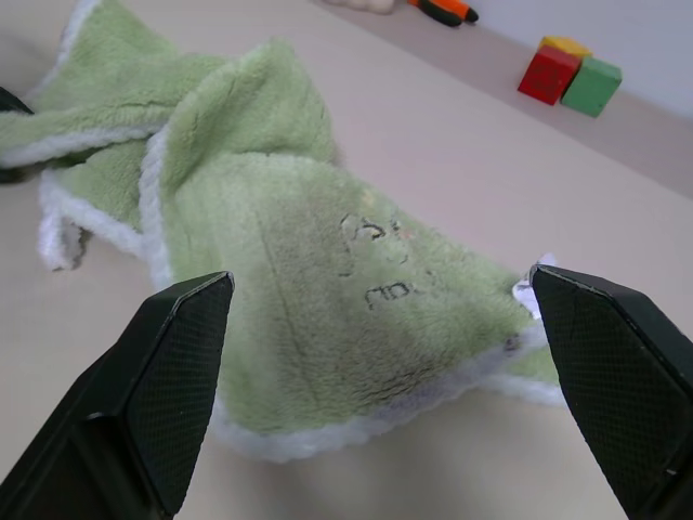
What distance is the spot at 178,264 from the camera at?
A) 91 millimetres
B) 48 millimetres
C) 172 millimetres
C

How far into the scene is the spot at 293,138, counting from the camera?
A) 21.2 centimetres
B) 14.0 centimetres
A

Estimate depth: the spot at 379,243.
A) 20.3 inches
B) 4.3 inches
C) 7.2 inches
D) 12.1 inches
C

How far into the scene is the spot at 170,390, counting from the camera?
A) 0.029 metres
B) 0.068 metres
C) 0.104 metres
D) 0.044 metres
B

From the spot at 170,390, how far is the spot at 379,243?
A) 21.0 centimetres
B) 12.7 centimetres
B

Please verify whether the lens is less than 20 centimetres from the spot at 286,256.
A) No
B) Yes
B

